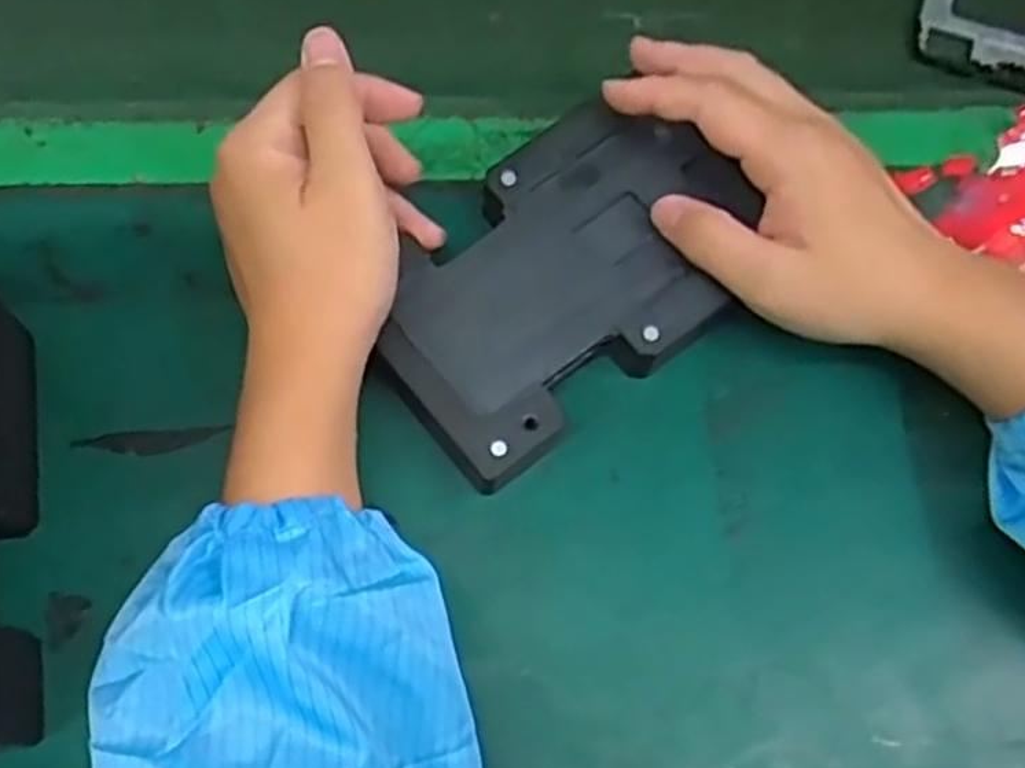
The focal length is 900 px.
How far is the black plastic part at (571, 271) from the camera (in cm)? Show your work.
Opposite edges: (403, 399), (721, 154)
Physical size ~ 17.1 cm
Apparent size = sqrt((721 - 403)**2 + (399 - 154)**2) = 401 px
Depth = focal length * physical size / apparent size = 900 * 17.1 / 401 = 38.4 cm
